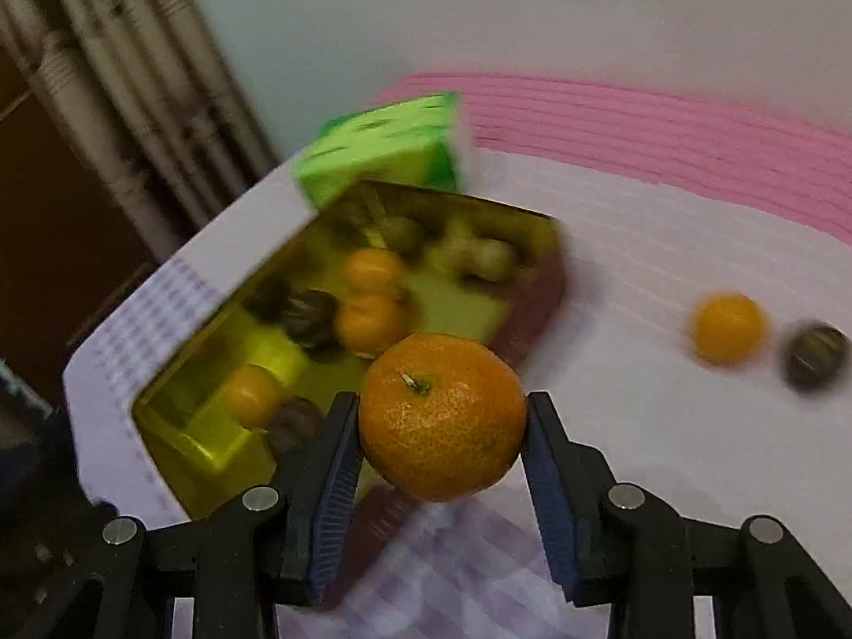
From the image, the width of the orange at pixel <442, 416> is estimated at 3.7 centimetres.
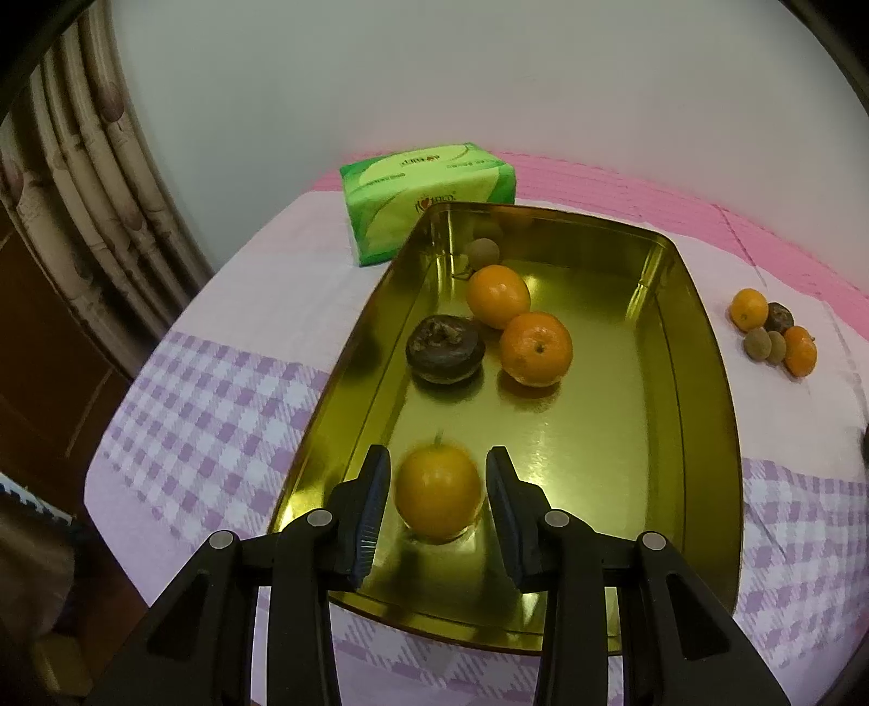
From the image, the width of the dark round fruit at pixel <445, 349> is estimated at 4.1 centimetres.
